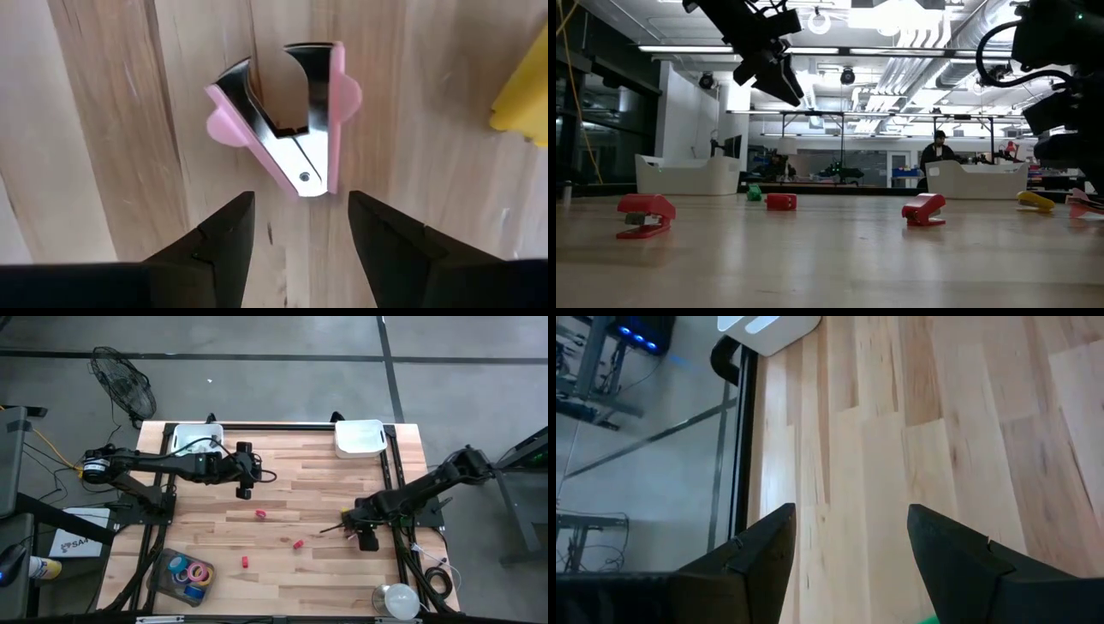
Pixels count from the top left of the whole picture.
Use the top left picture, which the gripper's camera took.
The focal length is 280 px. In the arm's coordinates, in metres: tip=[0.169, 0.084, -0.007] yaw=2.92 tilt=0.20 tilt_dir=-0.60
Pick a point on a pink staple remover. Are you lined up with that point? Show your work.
Pink staple remover: at (309, 156)
Going straight down, the gripper lands at: (308, 192)
Gap right in the image ≈ 0.001 m
Gap up in the image ≈ 0.020 m
Image right, in the arm's axes = (cos(yaw), sin(yaw)) = (cos(2.92), sin(2.92)) = (-0.976, 0.220)
Image up, in the arm's axes = (-sin(yaw), cos(yaw)) = (-0.220, -0.976)
Move = gap right × image right + gap up × image up = 0.001 × (-0.976, 0.220) + 0.020 × (-0.220, -0.976) = (-0.005, -0.019) m
New position = tip + move = (0.169, 0.084) + (-0.005, -0.019) = (0.164, 0.065) m
Distance to move = √((-0.005)² + (-0.019)²) = 0.01965 m
Lined up (within 0.02 m)? 0.01965 < 0.02, so yes
